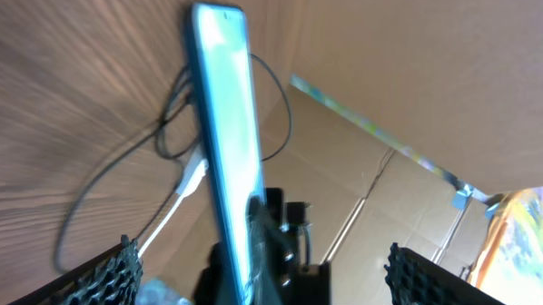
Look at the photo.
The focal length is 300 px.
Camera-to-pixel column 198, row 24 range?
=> Its depth is about 4.0 inches.
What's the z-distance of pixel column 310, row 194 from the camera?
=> It's roughly 40.0 inches from the lens.
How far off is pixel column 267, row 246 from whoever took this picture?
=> I'd estimate 7.5 inches.
